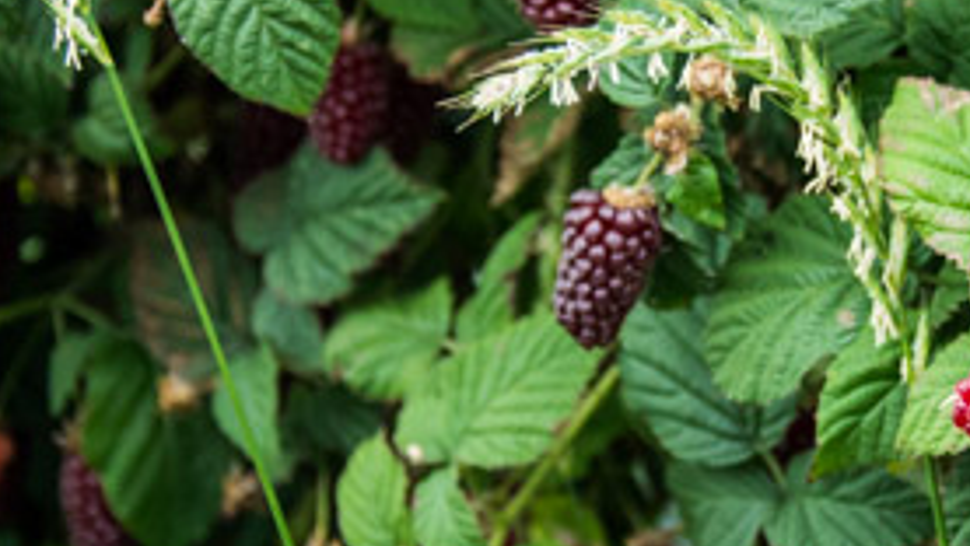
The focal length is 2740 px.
width of the blackberry at pixel (x=604, y=260) - 0.019 metres
length of the blackberry at pixel (x=604, y=260) - 0.034 metres
